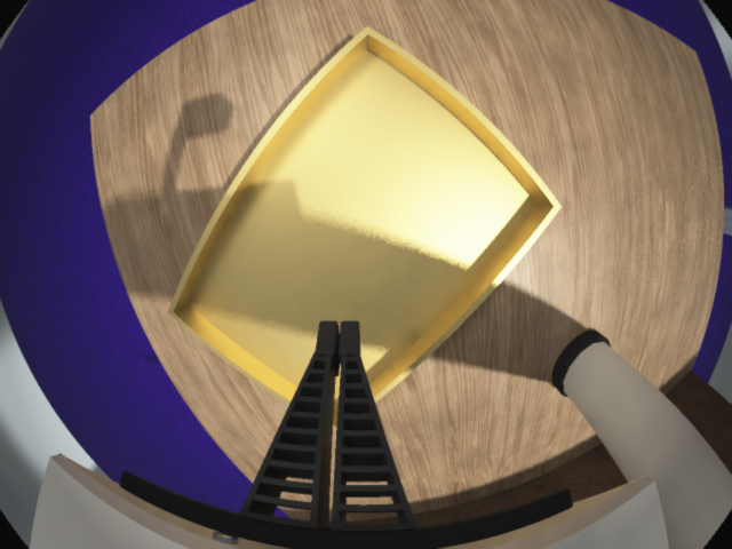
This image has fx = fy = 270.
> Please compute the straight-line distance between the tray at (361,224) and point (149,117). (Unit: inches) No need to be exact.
10
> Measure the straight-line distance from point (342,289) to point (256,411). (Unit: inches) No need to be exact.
8
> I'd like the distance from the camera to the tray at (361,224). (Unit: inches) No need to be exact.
8
